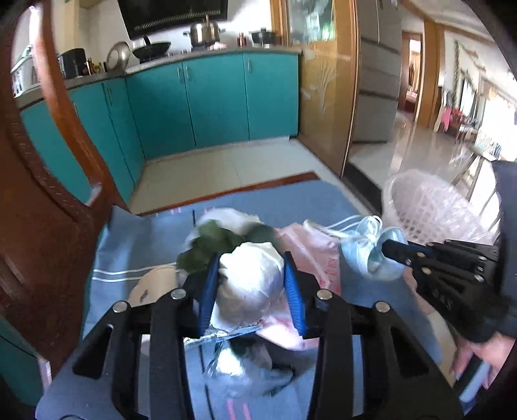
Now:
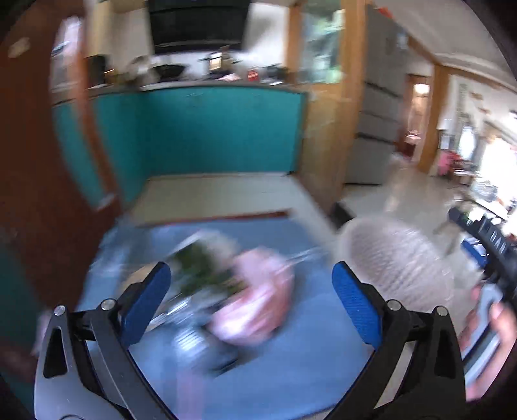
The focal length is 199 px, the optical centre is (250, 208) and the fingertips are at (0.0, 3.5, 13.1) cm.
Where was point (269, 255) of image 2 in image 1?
[307, 226]
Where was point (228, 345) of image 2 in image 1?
[278, 362]
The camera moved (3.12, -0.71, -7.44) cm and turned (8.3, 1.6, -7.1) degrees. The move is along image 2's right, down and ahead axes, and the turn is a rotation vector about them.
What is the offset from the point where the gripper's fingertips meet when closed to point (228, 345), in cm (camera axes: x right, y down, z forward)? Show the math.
In image 1: (278, 362)
Lens distortion: too large to triangulate
Depth by eye: about 19.3 cm
Right of the camera: about -2.5 cm
Down from the camera: about 16.1 cm
Offset = (right, down, depth) - fingertips = (-2.5, 16.1, 19.3) - (0.0, 3.5, 13.1) = (-2.5, 12.6, 6.2) cm
Between the fingers? no
